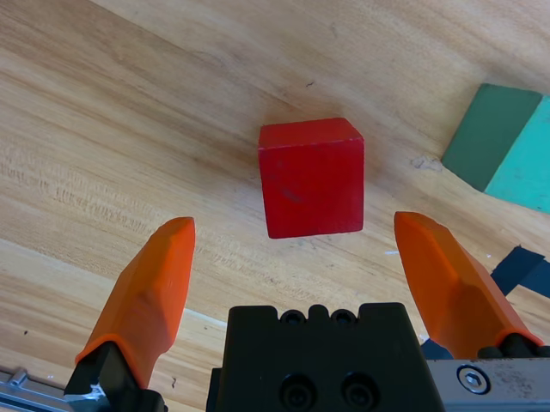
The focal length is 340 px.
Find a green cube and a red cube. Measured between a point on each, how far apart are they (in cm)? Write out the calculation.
Green cube: pixel (497, 152), depth ≈ 13.2 cm
Red cube: pixel (312, 160), depth ≈ 12.8 cm
Gap in the image plane ≈ 7.4 cm
Depth gap = 13.2 - 12.8 = 0.4 cm
Distance = √(gap in the image plane² + depth gap²) = √(7.4² + 0.4²) = 7.4 cm
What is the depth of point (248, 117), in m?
0.161
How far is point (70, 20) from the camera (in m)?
0.143
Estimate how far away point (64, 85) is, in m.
0.155
